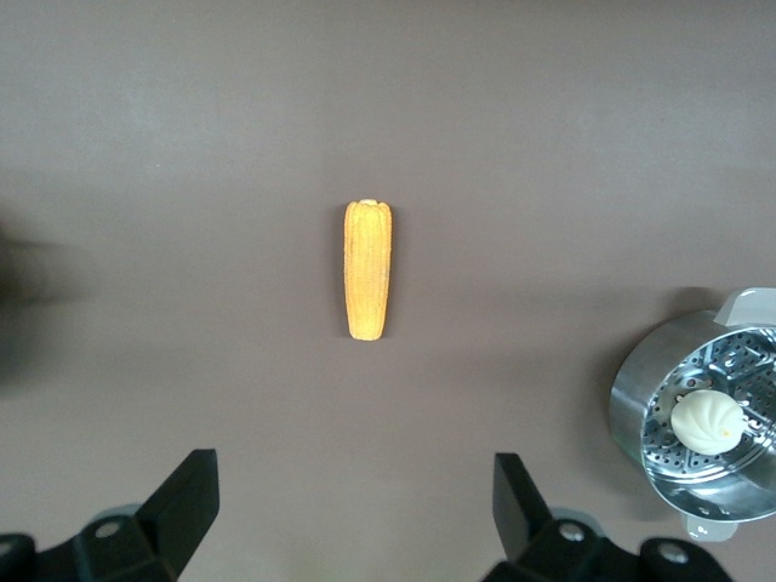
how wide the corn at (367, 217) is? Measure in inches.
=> Probably around 1.9 in.
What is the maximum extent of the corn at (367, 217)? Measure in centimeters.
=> I make the corn at (367, 217) about 15.6 cm.
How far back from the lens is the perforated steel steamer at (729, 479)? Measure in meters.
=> Depth: 0.608 m.
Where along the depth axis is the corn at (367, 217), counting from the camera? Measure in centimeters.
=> That's 49.1 cm.
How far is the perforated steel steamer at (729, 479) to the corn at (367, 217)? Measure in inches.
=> Straight line: 22.8 in.
